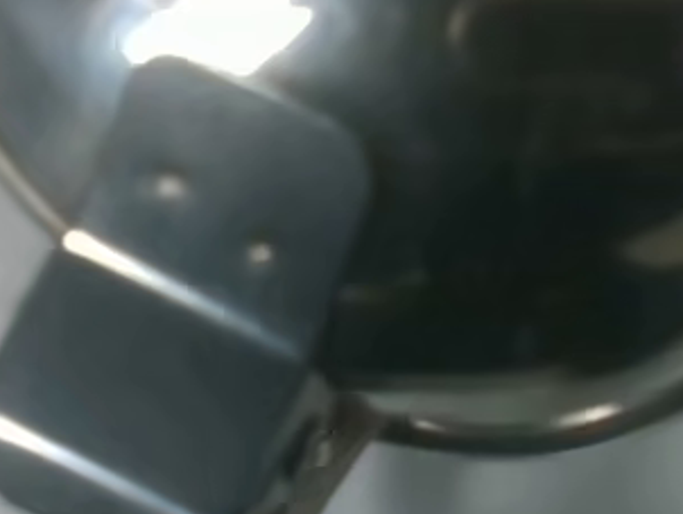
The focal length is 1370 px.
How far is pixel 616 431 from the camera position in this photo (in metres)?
0.171

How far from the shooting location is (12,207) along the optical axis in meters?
0.183

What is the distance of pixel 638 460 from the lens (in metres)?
0.171

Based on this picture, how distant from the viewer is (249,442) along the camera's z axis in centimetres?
9.2

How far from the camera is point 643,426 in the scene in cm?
17.1

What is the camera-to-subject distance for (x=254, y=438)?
9.2 centimetres
